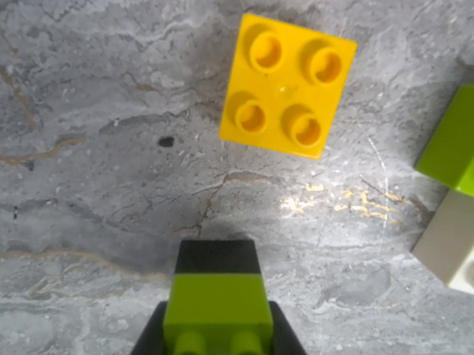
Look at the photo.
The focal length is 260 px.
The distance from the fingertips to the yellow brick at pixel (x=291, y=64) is 85 mm.
